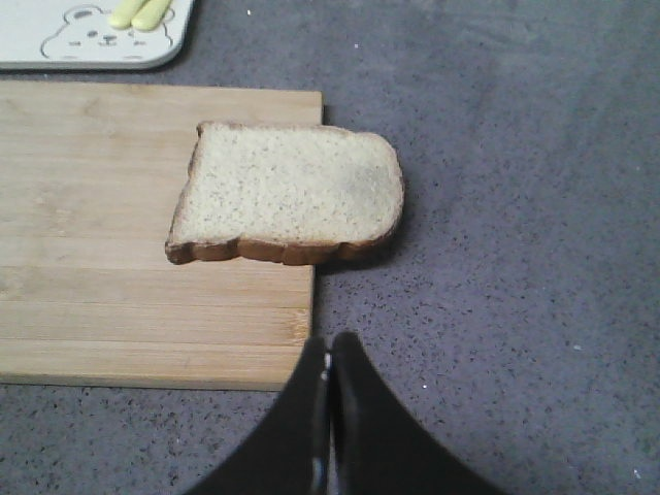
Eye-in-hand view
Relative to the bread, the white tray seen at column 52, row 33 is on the left in the image.
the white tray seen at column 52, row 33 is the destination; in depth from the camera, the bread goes farther
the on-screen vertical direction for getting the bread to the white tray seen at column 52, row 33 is up
